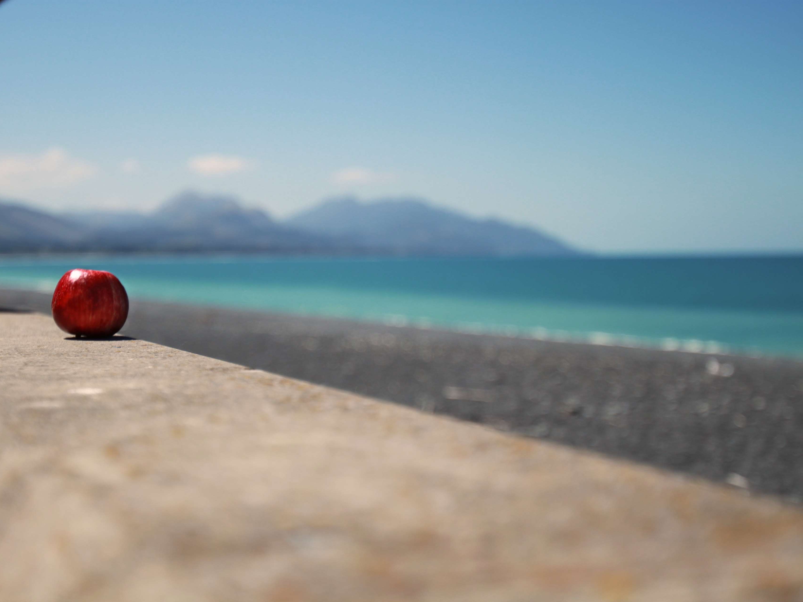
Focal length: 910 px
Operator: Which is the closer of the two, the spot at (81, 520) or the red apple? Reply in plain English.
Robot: It's the spot at (81, 520).
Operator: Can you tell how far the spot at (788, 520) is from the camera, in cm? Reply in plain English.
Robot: Somewhere near 43 centimetres.
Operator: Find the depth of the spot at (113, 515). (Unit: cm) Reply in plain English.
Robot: Looks like 44 centimetres.
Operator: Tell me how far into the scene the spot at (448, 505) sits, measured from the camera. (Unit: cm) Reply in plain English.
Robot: Its depth is about 44 centimetres.
